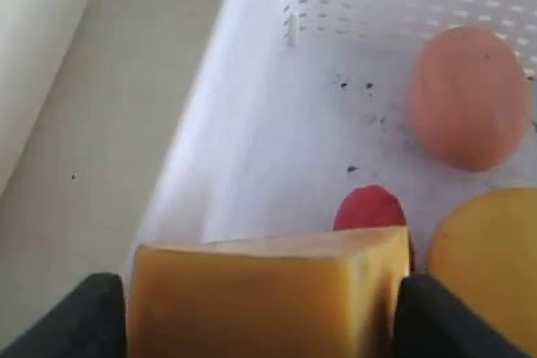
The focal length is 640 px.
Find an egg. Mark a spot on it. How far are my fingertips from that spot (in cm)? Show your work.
Where the fingertips would meet: pixel (265, 323), depth ≈ 12.0 cm
Egg: pixel (471, 88), depth ≈ 22.6 cm
Ahead = object depth - fingertip depth = 22.6 - 12.0 = 10.6 cm
Right of the fingertips ≈ 7.3 cm
Down from the fingertips ≈ -5.3 cm
Straight-line distance = sqrt(ahead^2 + right^2 + down^2) = sqrt(10.6^2 + 7.3^2 + (-5.3)^2) = 13.9 cm
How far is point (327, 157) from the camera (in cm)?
24.8
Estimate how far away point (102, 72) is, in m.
0.268
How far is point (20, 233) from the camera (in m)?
0.232
